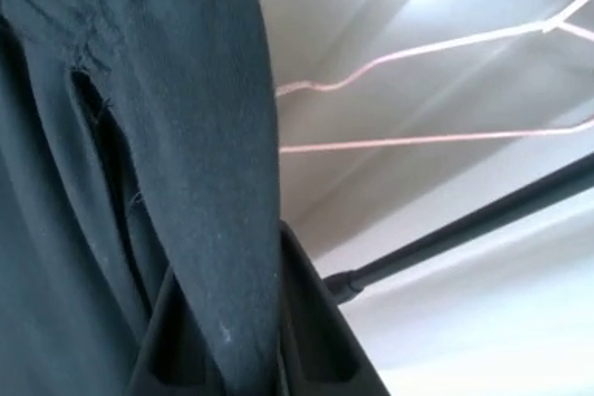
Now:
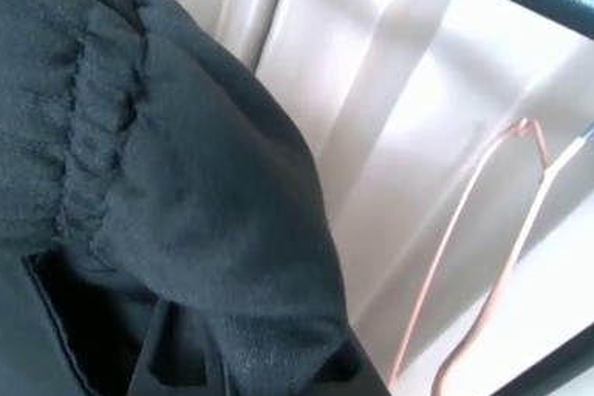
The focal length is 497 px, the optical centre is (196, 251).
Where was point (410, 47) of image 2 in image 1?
out of view
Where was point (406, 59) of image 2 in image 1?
out of view
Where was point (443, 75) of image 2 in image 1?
out of view
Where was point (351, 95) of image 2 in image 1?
out of view
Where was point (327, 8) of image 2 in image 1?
out of view
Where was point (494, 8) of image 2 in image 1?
out of view
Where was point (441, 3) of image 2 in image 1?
out of view
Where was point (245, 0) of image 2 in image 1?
out of view
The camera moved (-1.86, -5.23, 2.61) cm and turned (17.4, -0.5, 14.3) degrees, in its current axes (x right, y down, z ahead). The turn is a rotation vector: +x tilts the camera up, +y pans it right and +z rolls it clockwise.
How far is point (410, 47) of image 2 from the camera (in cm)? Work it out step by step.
Same point in image 1: out of view, so can't triangulate
Depth by eye ≈ 54.8 cm
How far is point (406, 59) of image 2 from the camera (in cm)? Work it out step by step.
Same point in image 1: out of view, so can't triangulate
Depth by eye ≈ 55.8 cm
